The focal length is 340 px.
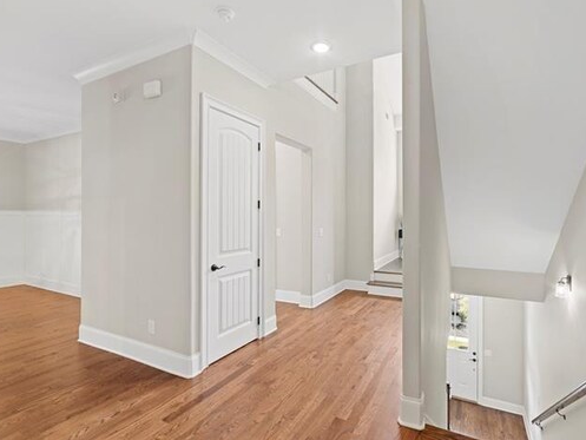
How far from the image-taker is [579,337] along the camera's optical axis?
260cm

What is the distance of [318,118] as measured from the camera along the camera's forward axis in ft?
16.7

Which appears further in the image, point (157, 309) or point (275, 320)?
point (275, 320)

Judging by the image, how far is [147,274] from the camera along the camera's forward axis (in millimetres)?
3205

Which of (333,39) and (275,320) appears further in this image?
(275,320)

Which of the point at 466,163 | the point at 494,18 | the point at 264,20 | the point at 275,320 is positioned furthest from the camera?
the point at 275,320

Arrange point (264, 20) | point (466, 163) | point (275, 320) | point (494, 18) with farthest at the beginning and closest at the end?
point (275, 320), point (466, 163), point (264, 20), point (494, 18)

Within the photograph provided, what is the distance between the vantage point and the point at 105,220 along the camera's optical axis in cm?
359

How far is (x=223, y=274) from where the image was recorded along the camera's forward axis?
325 cm

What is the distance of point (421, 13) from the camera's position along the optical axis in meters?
2.12

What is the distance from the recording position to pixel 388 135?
7392mm

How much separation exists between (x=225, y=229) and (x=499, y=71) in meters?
2.64

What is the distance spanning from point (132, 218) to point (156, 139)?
2.58 feet

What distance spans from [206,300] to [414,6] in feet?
8.98

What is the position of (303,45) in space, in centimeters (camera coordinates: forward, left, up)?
(299, -11, 155)

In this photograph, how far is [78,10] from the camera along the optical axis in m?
2.63

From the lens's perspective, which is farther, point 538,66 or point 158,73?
point 158,73

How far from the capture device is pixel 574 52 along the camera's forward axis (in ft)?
6.84

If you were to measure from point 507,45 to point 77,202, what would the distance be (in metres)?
6.52

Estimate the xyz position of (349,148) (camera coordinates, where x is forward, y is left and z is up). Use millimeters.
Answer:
(6129, -1065, 1325)

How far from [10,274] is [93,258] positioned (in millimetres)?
4525

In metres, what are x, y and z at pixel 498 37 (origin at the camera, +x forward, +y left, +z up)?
(2.20, -1.42, 1.26)

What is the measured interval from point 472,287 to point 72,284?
6.45m
